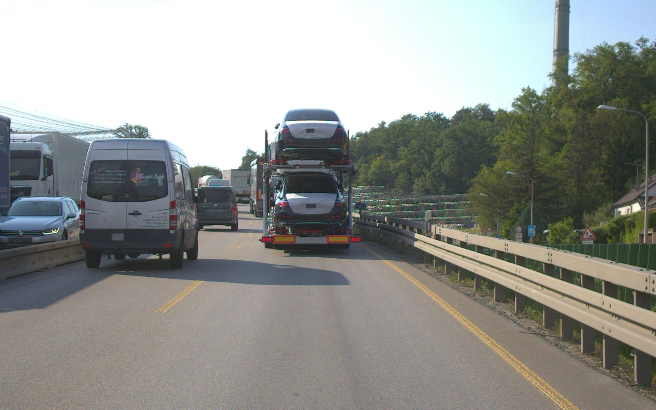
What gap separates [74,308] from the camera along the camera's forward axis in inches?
607

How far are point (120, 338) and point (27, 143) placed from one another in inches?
1304

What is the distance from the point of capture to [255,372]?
9873 mm

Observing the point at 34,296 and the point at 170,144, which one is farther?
the point at 170,144

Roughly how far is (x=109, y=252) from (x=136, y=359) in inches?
513

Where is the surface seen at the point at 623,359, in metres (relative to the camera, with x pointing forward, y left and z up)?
(10.26, -2.61, -1.39)

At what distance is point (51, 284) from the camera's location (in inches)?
755

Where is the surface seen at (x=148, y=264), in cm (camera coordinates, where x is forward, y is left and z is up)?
(2513, 380, -135)

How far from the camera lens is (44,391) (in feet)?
30.0

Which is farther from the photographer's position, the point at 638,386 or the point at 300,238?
the point at 300,238

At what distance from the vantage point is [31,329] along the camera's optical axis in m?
13.0

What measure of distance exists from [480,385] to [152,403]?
262cm

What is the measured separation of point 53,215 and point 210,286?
11.2 metres

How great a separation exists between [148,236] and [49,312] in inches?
303

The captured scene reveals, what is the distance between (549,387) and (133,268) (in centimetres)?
1586

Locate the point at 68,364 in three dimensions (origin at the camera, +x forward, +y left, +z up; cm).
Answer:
(1052, 232, -146)

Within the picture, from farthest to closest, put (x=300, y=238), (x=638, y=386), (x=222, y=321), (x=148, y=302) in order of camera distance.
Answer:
(x=300, y=238)
(x=148, y=302)
(x=222, y=321)
(x=638, y=386)

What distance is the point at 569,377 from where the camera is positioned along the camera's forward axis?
9.73 meters

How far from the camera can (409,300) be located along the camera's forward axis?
16.8 meters

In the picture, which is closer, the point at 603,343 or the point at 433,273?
the point at 603,343

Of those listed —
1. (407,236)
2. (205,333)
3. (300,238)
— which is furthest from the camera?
(407,236)

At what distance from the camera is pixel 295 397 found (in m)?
8.67

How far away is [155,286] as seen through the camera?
19.0 m
